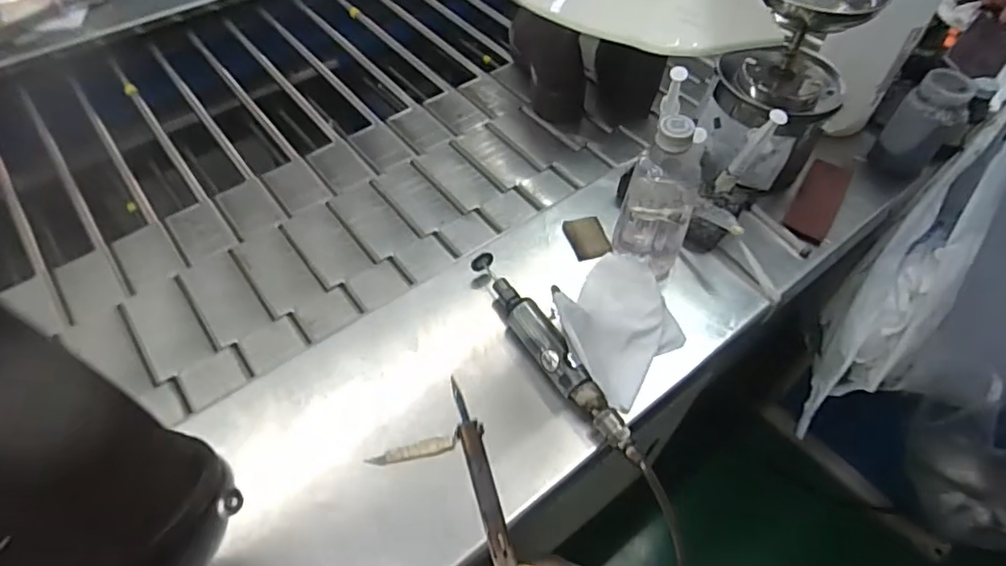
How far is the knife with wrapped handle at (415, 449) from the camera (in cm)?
50.7
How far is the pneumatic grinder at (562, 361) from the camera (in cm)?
55.4
